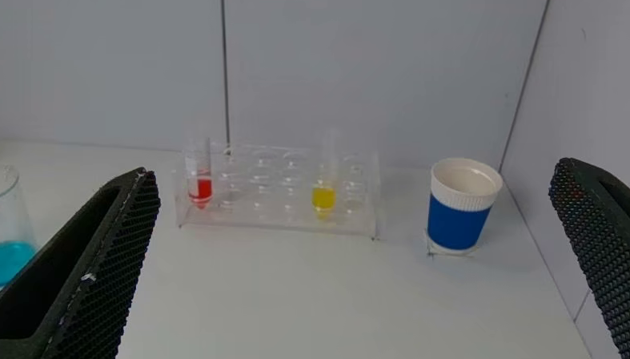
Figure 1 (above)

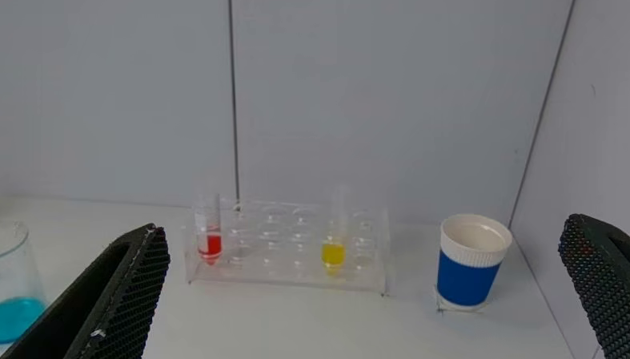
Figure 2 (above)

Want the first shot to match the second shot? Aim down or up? up
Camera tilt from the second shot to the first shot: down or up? down
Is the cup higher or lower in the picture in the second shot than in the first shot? lower
